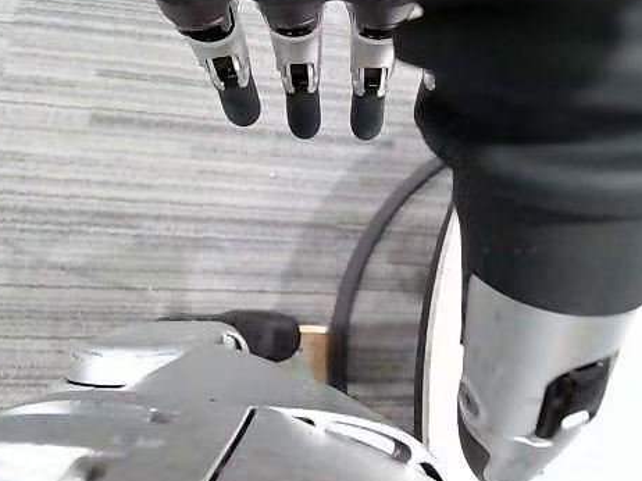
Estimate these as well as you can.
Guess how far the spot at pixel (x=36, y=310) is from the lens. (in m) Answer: around 0.519m
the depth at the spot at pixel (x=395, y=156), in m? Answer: around 0.586m
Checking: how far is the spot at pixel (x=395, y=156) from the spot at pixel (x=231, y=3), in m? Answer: around 0.485m
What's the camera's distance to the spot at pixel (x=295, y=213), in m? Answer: around 0.561m
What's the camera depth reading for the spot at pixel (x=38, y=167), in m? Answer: around 0.546m
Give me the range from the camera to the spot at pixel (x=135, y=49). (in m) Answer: around 0.579m
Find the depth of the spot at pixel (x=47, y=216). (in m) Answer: around 0.537m
